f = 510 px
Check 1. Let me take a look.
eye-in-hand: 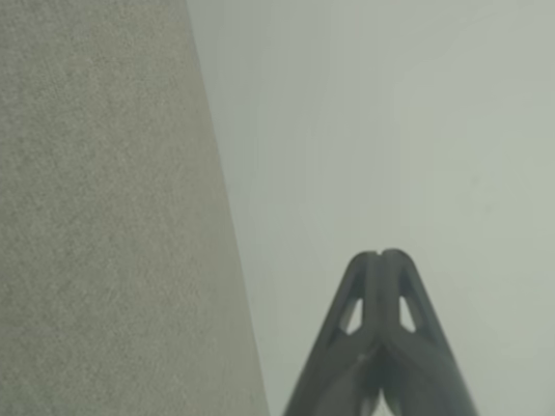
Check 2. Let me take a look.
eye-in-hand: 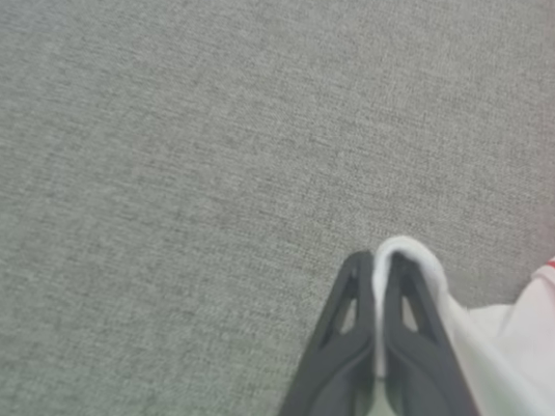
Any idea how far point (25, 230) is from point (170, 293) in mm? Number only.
44
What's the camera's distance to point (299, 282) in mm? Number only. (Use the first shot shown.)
773
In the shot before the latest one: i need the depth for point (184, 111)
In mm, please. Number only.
350
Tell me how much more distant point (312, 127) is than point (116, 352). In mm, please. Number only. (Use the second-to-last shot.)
369
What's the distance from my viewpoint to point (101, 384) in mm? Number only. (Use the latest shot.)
136
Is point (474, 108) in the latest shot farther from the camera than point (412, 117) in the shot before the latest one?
No
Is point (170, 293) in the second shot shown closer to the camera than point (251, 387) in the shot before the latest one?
Yes
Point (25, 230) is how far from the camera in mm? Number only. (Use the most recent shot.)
157
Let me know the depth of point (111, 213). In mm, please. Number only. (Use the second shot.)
160
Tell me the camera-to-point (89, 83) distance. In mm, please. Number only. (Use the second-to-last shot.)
251
